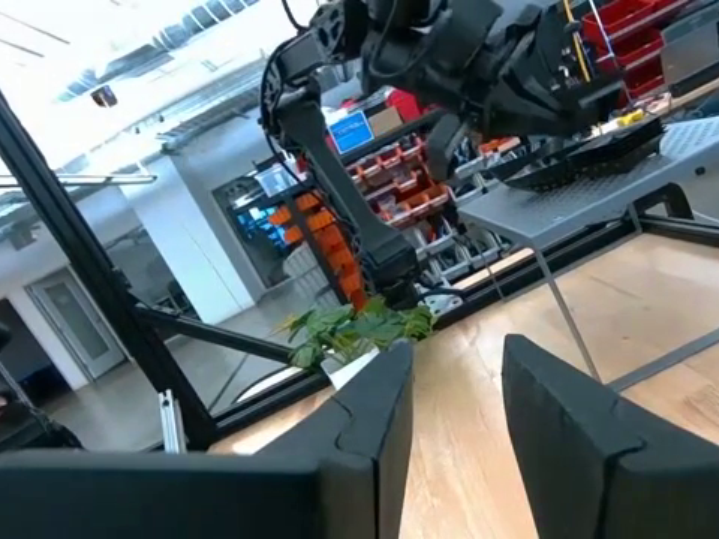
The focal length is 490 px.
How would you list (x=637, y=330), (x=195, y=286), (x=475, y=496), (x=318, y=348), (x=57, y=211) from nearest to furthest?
(x=475, y=496) → (x=637, y=330) → (x=318, y=348) → (x=57, y=211) → (x=195, y=286)

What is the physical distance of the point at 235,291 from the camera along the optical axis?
488.5cm

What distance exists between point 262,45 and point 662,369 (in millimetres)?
4381

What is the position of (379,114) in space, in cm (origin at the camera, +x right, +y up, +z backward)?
(9.4, 68.5, -215.6)

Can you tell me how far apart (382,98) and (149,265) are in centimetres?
339.0

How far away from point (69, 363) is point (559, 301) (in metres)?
5.032

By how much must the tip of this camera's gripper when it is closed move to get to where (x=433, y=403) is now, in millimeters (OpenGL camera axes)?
(58, -123, -405)

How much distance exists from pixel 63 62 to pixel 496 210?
3935 millimetres

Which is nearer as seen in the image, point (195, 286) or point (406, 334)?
point (406, 334)

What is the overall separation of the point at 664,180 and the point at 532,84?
137 millimetres

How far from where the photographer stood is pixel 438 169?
16.52 inches

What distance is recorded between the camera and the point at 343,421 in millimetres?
67

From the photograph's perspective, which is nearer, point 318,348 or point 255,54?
point 318,348

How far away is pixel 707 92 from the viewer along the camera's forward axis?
2.019 m

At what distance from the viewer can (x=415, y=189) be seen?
2.209 metres

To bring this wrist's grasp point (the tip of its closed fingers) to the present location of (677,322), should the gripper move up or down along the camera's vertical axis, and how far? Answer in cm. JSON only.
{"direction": "down", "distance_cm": 2.9}

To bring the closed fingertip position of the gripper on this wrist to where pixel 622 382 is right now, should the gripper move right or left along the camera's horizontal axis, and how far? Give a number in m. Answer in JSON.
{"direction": "right", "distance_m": 0.196}

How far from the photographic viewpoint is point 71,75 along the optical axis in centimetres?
363.7

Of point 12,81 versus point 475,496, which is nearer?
point 475,496

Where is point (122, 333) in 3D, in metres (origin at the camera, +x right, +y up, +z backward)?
(-0.320, -0.087, -0.692)

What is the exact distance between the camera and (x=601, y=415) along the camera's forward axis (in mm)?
65

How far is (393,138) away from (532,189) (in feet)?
5.699

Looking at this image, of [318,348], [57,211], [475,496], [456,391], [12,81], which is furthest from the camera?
[12,81]

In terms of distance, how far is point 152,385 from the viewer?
2.384ft

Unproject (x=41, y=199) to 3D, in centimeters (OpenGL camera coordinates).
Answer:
(-39.9, 8.8, -65.3)

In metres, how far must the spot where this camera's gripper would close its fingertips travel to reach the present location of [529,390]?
0.026

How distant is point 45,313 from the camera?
452.4cm
